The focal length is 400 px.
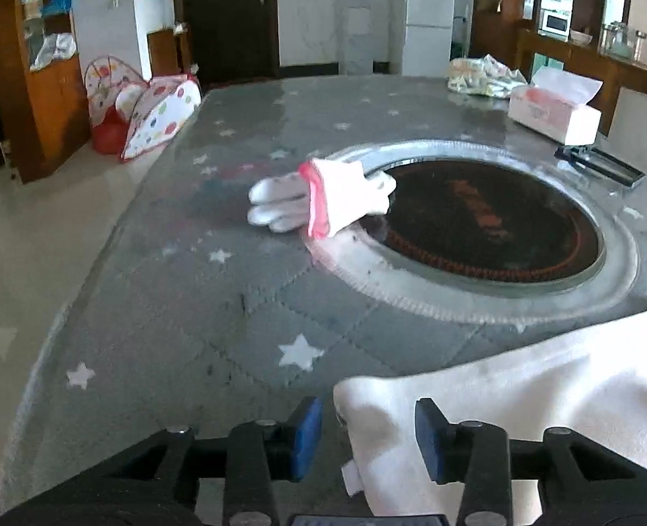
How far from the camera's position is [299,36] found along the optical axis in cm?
371.1

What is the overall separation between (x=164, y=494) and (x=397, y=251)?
0.25 metres

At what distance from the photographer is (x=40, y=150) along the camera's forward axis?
2.38 meters

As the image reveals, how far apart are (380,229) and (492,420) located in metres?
0.18

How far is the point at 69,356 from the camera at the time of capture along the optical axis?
22.5cm

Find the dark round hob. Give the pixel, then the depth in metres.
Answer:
[485, 221], 0.326 metres

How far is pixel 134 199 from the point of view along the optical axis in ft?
1.29

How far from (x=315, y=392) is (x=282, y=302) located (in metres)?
0.07

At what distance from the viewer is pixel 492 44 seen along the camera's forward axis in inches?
133.02

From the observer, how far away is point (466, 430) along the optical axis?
0.308ft

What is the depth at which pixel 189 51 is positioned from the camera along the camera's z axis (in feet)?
11.50

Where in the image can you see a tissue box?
(555, 110)

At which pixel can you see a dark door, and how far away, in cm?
[228,5], 349.7 cm

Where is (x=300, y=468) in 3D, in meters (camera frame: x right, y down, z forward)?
(-0.007, 0.054, 0.098)

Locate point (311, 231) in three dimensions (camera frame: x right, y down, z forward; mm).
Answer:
(-9, -23, 297)

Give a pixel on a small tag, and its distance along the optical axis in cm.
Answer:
(351, 478), 15.1 cm

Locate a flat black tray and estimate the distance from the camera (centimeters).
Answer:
[601, 164], 43.4 centimeters

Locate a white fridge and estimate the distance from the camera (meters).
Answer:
(428,10), 3.179 meters

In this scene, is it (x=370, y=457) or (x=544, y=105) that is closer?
(x=370, y=457)

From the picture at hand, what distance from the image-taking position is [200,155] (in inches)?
18.73

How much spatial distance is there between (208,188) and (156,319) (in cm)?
18.6

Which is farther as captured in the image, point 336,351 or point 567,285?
point 567,285
